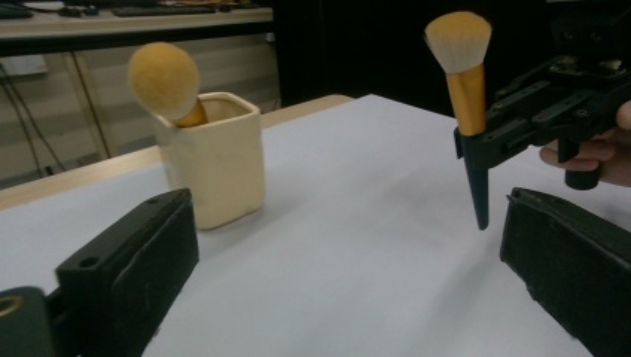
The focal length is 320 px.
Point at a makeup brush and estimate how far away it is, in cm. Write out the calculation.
Pixel: (162, 73)
Endpoints: (157, 42), (171, 121)
Apparent size = √((171 − 157)² + (121 − 42)²) = 80 px
Real size ≈ 5.3 cm
Distance = focal length × real size ÷ apparent size = 320 × 5.3 ÷ 80 = 21.2 cm
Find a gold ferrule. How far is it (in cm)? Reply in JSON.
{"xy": [465, 84], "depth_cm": 19.9}
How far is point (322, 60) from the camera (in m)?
1.503
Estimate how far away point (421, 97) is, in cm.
114.3
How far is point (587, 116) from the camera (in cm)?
20.1
